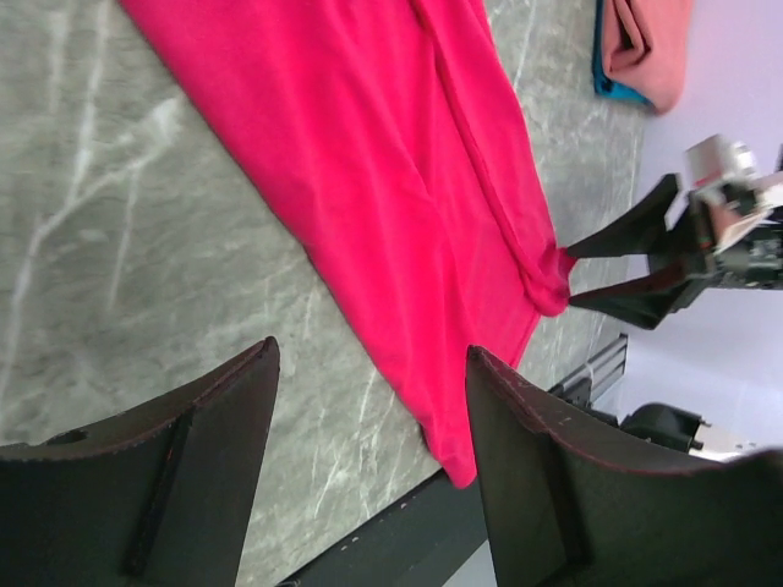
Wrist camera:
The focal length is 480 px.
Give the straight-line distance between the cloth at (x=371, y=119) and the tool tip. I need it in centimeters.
about 16.4 cm
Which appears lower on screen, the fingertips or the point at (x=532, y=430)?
the point at (x=532, y=430)
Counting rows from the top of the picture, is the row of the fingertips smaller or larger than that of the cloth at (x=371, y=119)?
larger
